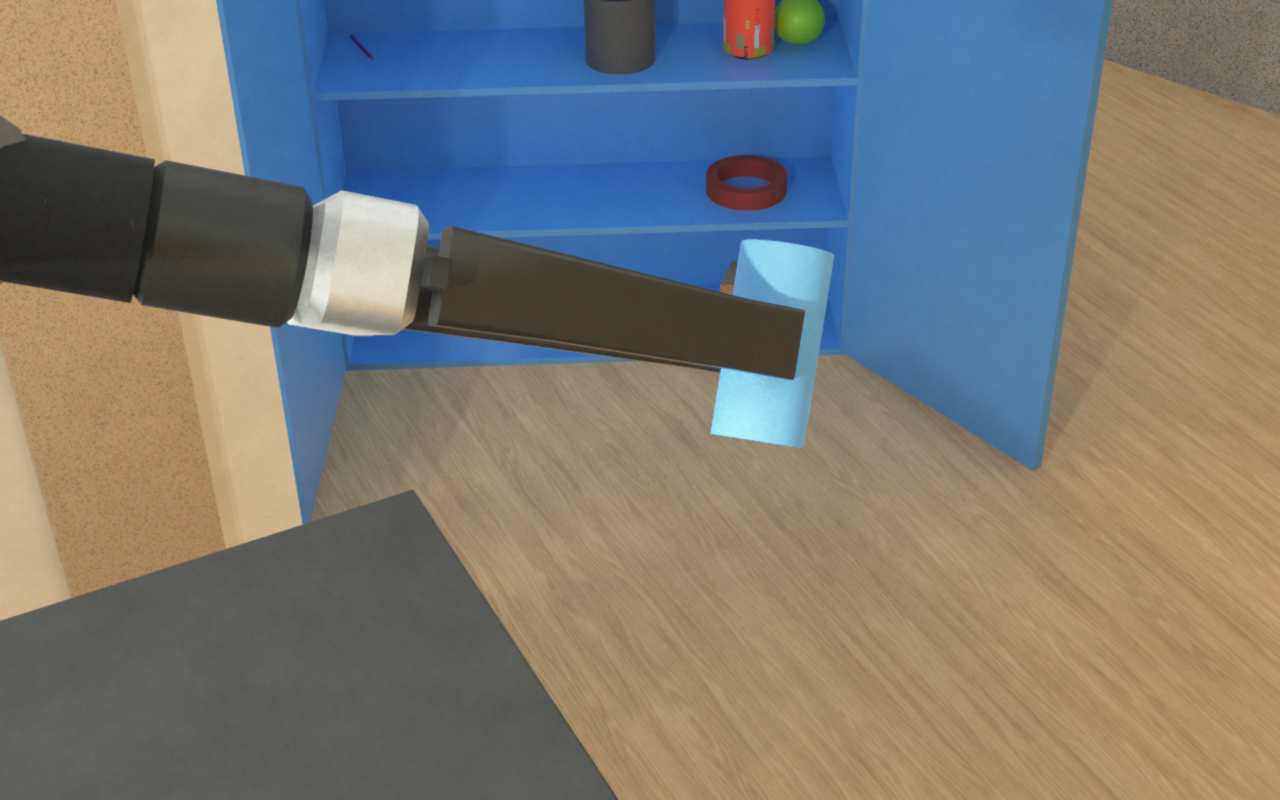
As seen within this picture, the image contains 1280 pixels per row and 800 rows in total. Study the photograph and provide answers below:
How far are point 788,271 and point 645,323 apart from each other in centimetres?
6.0

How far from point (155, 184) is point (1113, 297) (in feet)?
6.70

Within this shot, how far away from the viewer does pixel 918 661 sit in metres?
1.81

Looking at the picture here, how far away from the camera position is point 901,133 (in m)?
2.02

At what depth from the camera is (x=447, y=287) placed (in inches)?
19.03

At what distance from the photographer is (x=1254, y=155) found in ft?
8.87

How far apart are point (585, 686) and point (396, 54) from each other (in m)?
0.82

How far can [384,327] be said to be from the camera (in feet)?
1.60

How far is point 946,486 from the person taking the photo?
80.54 inches

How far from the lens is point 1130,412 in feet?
7.09

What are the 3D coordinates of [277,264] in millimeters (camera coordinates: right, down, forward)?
(-104, -39, 496)

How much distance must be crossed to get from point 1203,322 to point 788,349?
6.281 ft

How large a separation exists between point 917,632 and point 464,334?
135.4 cm

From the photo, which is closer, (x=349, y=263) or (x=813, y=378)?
(x=349, y=263)

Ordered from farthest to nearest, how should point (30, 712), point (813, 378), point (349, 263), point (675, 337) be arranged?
point (30, 712) → point (813, 378) → point (675, 337) → point (349, 263)

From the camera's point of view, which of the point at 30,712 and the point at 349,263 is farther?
the point at 30,712

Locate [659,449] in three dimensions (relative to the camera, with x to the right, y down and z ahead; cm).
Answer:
(2.4, 6.0, 211.2)

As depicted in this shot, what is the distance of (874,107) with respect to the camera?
204.3cm

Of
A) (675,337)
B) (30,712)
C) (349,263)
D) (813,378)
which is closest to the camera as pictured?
(349,263)

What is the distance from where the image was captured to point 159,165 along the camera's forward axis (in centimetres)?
50.0

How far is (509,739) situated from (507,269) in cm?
38.2

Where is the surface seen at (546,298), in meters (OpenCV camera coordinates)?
(-0.027, -0.029, 0.501)
